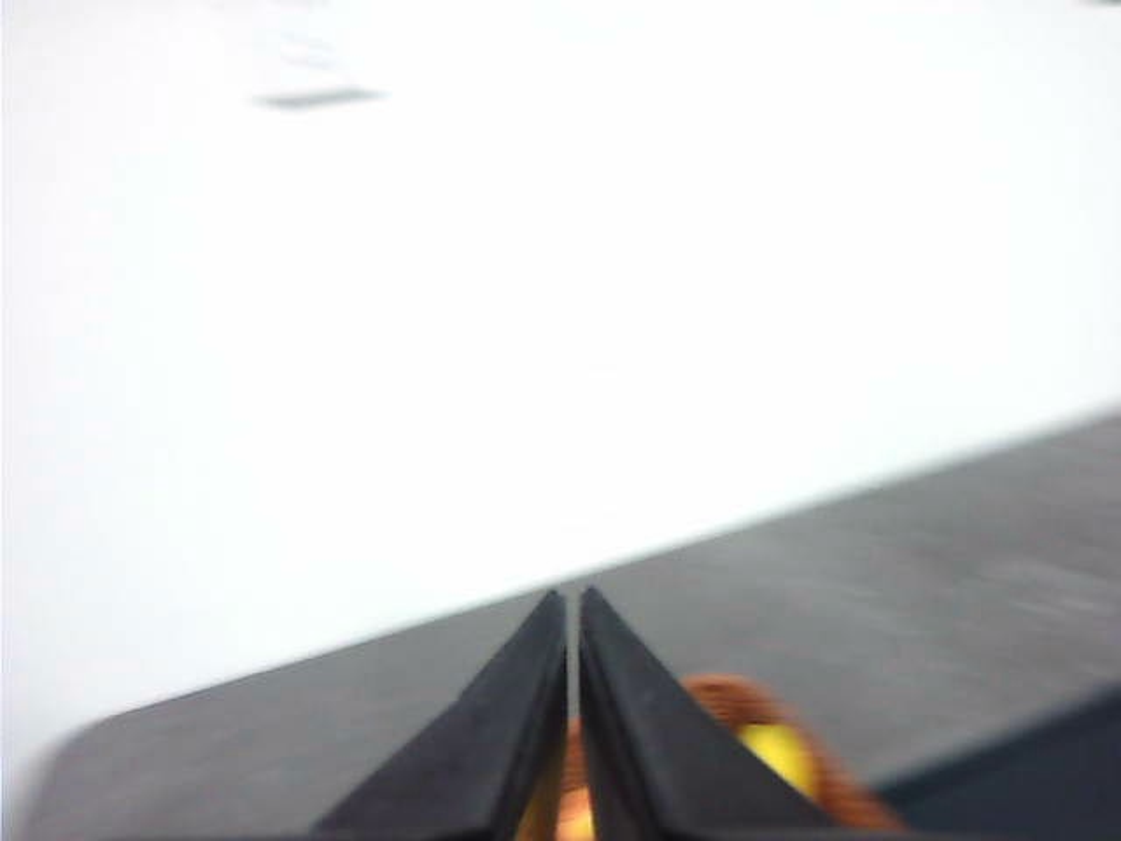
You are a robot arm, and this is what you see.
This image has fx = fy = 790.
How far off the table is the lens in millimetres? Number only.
397
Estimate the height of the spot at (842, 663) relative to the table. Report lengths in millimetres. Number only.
0
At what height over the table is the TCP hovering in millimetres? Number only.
332
